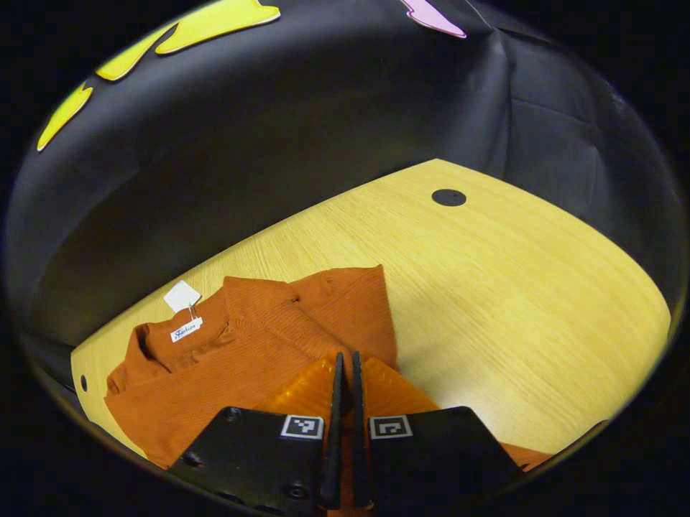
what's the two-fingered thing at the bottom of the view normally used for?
gripping and picking things up
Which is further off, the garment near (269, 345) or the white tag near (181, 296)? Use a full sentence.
In terms of distance to the camera, between the garment near (269, 345) and the white tag near (181, 296) the larger belongs to the white tag.
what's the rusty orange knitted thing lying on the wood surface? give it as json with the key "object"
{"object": "sweater"}
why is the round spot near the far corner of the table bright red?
it's not red, the round spot there is black.
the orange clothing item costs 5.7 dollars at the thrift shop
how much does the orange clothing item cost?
it costs 5.7 dollars.
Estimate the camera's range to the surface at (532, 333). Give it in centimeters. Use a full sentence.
The distance from the camera to the surface at (532, 333) is 14.3 centimetres.
